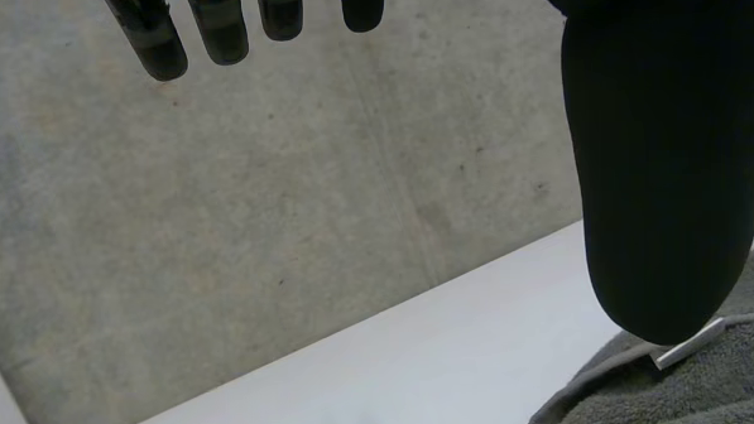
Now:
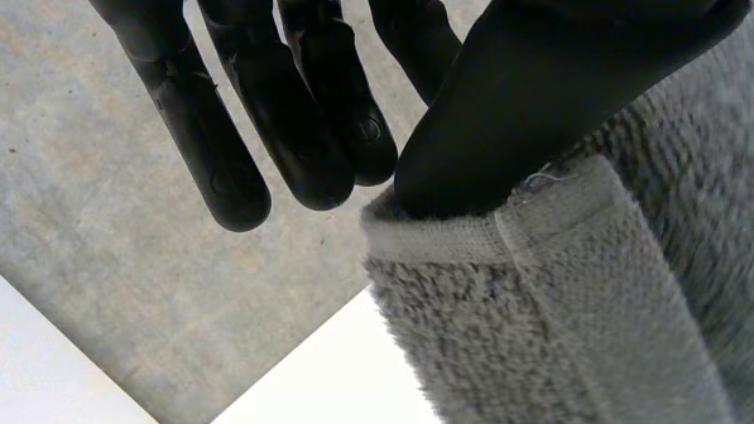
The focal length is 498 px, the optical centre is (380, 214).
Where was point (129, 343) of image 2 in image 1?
[32, 330]
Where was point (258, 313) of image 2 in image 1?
[187, 338]
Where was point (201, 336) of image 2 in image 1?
[116, 345]
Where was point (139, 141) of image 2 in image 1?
[122, 118]
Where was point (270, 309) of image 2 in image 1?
[202, 338]
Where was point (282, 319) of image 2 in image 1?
[210, 353]
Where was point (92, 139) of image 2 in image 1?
[73, 100]
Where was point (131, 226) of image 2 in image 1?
[82, 204]
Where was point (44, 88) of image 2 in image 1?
[40, 32]
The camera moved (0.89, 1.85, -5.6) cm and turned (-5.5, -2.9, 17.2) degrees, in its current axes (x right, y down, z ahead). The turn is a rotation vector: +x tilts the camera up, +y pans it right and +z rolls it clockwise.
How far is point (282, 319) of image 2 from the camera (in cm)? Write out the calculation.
Match in image 1: (210, 353)
Lens distortion: small
Corrected for the turn = (210, 353) rotated by (5.5, 2.9, -17.2) degrees = (281, 340)
Parallax in y = 340 - 319 = 21 px
Pixels from centre = 340 - 214 = 126 px
Depth = (focal length · move down - pixels from centre · move ahead) / parallax = (498 · 1.85 - 126 · (-5.6)) / 21 = (921.3 - (-705.6)) / 21 = 1626.9 / 21 = 77.5 cm
